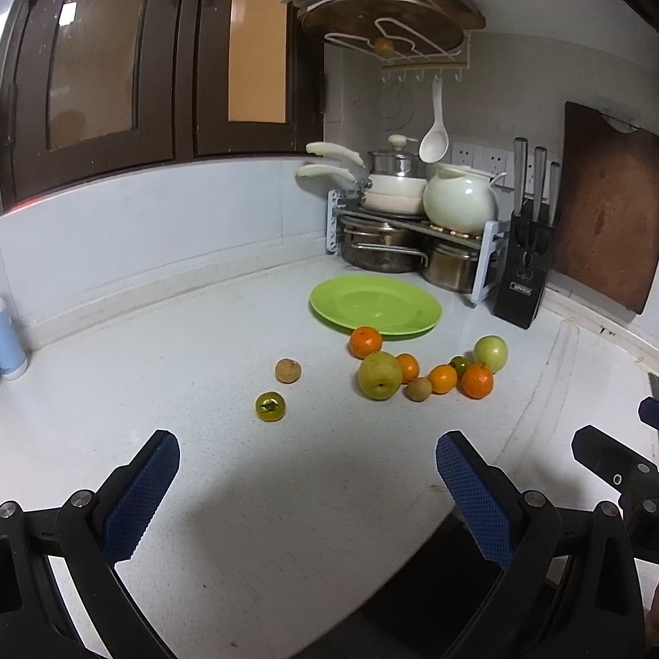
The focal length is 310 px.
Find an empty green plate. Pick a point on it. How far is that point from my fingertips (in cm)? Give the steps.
Where the fingertips would meet: at (307, 422), depth ≈ 13.1 cm
Empty green plate: at (374, 304), depth ≈ 52.7 cm
Forward = object depth - fingertip depth = 52.7 - 13.1 = 39.6 cm
Right of the fingertips ≈ 11.5 cm
Down from the fingertips ≈ -9.8 cm
Distance = √(forward² + right² + down²) = √(39.6² + 11.5² + (-9.8)²) = 42.4 cm
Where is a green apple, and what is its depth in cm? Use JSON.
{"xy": [490, 353], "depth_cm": 34.5}
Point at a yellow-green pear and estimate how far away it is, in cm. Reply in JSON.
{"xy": [378, 376], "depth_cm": 31.2}
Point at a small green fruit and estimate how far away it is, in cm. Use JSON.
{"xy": [270, 407], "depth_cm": 29.5}
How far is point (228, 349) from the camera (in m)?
0.417
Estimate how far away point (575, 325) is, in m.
0.491
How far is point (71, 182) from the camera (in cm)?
39.1
